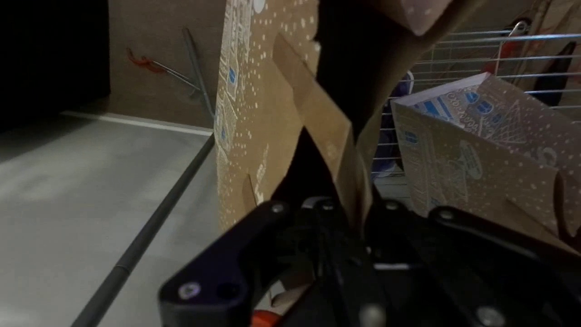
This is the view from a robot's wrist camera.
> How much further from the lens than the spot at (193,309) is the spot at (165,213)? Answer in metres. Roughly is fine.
roughly 0.63 meters
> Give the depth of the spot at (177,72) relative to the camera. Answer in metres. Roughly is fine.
roughly 1.59 meters
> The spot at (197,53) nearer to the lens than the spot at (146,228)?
no
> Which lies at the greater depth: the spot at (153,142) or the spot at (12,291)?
the spot at (153,142)
